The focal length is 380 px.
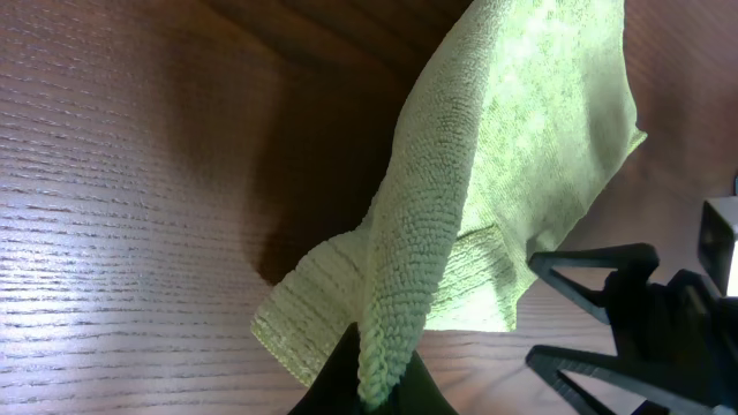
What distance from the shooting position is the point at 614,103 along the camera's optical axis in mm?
291

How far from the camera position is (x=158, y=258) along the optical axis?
0.16 metres

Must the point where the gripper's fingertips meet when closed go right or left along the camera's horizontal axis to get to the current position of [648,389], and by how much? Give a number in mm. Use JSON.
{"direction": "right", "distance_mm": 131}

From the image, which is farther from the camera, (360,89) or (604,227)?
(604,227)

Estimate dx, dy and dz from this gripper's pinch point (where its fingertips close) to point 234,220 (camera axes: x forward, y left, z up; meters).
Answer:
(0.080, 0.063, 0.028)

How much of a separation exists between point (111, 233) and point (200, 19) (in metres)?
0.09

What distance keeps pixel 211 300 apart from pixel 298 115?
9.8 centimetres

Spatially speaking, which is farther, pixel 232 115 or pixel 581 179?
pixel 581 179

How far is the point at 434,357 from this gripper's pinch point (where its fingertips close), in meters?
0.20

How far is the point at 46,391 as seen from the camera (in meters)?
0.15

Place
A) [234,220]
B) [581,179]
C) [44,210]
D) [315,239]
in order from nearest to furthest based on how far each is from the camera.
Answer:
[44,210] → [234,220] → [315,239] → [581,179]

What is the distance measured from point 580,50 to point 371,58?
0.523 ft

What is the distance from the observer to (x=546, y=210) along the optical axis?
0.931ft

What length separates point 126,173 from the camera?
0.488 feet

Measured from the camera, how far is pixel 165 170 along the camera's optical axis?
0.16 meters

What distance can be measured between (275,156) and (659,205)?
413mm

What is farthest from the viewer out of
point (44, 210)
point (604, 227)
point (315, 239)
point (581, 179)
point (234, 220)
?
point (604, 227)

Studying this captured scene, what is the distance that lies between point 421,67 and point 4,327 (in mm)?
217

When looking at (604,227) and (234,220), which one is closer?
(234,220)

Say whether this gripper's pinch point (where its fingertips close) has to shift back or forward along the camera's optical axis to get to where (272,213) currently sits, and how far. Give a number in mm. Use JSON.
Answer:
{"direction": "forward", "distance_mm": 89}

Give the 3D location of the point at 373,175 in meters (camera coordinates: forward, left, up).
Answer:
(0.207, -0.001, 0.018)

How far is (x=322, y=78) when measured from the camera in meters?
0.18

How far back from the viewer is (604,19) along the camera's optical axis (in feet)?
0.85

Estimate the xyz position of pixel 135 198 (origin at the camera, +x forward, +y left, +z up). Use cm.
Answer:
(15.3, 9.7, 0.4)

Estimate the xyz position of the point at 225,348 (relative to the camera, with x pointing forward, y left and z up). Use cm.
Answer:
(19.1, 7.5, -7.2)

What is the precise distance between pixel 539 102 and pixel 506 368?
228mm

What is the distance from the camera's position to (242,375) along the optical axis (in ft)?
0.66
